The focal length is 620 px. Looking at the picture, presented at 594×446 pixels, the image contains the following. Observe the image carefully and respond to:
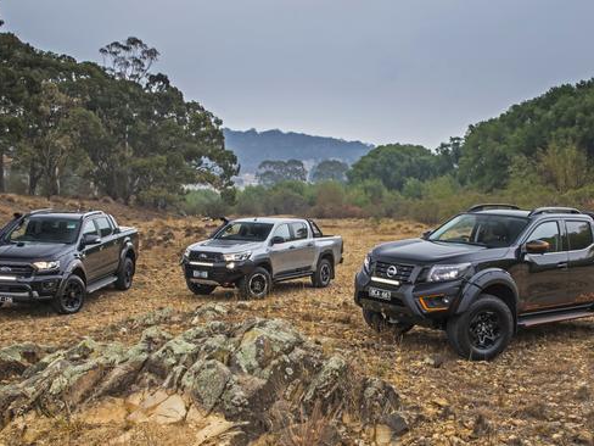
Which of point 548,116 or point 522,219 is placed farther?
point 548,116

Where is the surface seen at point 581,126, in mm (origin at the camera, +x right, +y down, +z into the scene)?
(23900, -8140, 52723)

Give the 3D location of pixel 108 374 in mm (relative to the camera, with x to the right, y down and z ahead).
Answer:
(-1804, 1454, 5960)

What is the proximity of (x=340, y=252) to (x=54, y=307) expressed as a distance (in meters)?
6.86

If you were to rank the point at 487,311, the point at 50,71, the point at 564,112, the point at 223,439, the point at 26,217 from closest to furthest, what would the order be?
the point at 223,439 → the point at 487,311 → the point at 26,217 → the point at 50,71 → the point at 564,112

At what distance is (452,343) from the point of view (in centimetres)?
730

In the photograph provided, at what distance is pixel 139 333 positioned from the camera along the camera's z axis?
8257mm

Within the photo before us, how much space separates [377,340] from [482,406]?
2.41 m

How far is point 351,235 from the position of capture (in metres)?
35.6

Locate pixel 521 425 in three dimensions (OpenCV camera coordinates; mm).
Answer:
(1934, 1746, 5394)

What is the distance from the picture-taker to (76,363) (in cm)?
639

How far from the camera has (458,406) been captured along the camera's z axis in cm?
580

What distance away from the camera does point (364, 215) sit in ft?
197

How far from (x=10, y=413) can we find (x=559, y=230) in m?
7.03

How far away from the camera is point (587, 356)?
7742mm

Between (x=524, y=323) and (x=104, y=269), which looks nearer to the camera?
(x=524, y=323)

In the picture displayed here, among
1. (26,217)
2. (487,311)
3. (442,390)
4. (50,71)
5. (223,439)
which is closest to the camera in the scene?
(223,439)

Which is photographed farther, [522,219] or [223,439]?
[522,219]

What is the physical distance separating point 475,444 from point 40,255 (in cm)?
807

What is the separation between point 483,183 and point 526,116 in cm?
1006

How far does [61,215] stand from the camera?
12118 mm

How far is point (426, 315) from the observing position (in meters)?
7.24

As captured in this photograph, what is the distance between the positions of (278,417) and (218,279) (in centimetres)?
688
